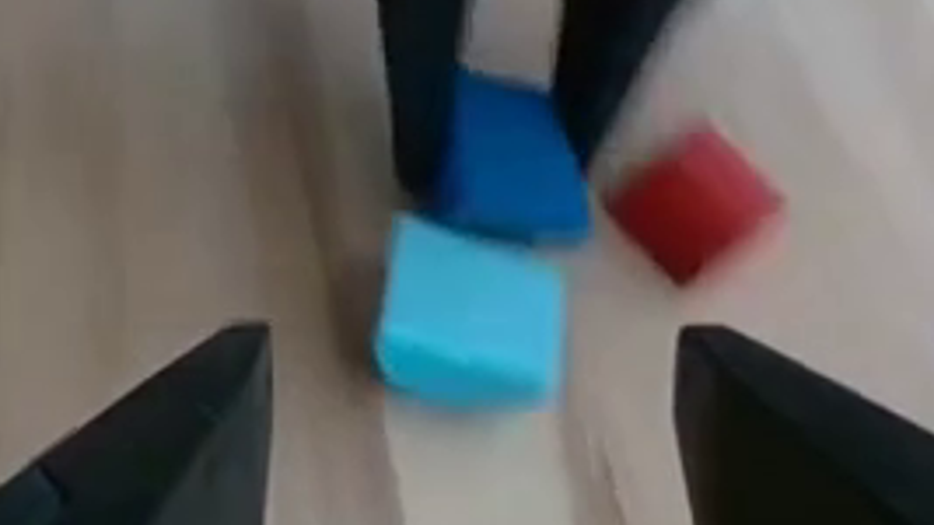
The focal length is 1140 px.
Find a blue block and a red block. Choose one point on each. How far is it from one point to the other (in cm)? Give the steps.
Blue block: pixel (470, 341), depth ~ 21.5 cm
Red block: pixel (694, 201), depth ~ 26.3 cm
Offset across the image ~ 6.2 cm
Depth offset = 26.3 - 21.5 = 4.8 cm
Distance = sqrt(offset across the image**2 + depth offset**2) = sqrt(6.2**2 + 4.8**2) = 7.8 cm
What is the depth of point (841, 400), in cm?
8.8
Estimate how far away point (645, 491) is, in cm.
23.1
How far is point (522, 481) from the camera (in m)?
0.222
